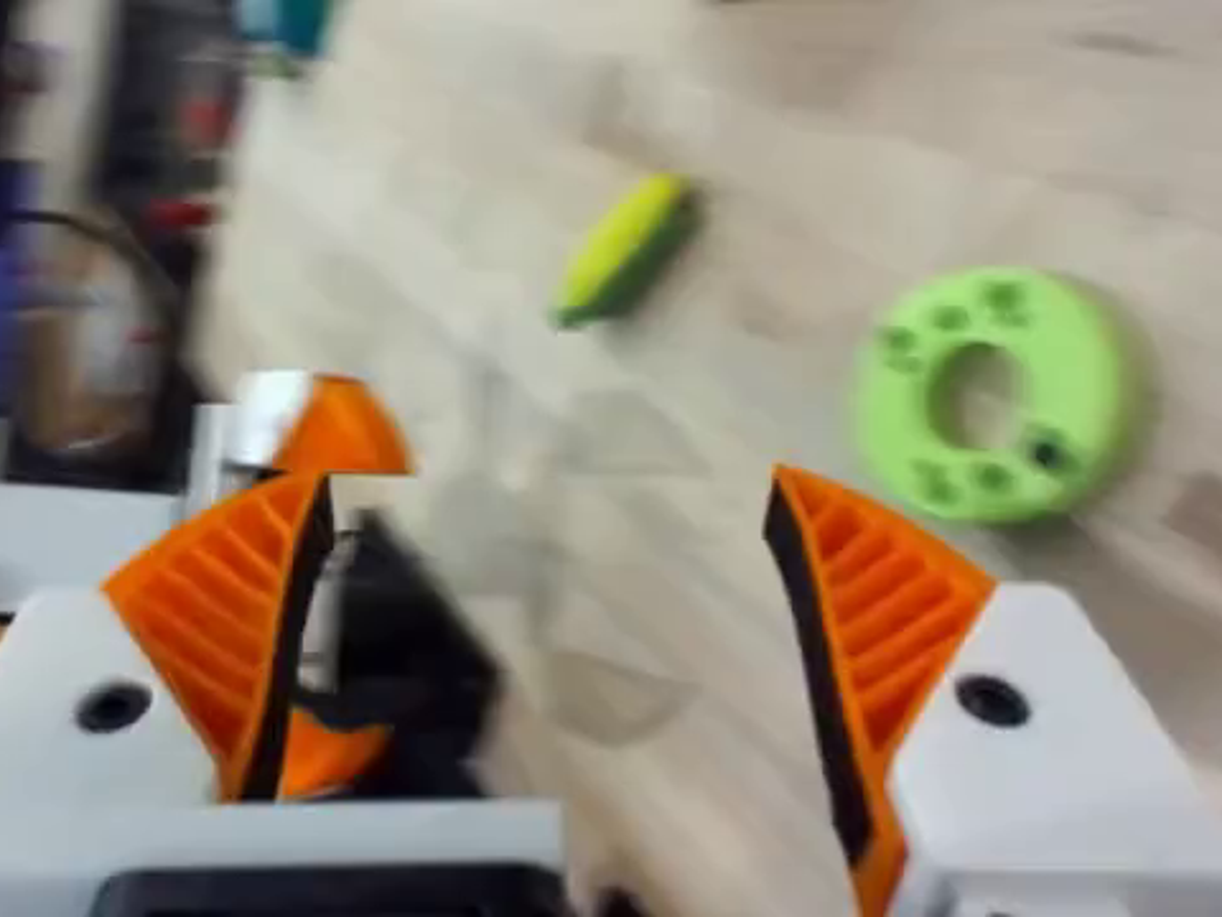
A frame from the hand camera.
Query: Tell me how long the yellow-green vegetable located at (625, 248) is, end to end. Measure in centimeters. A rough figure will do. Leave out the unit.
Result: 9
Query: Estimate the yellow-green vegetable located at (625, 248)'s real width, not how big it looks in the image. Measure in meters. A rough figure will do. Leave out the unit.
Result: 0.04
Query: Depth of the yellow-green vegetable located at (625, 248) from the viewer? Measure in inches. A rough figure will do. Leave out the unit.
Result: 17
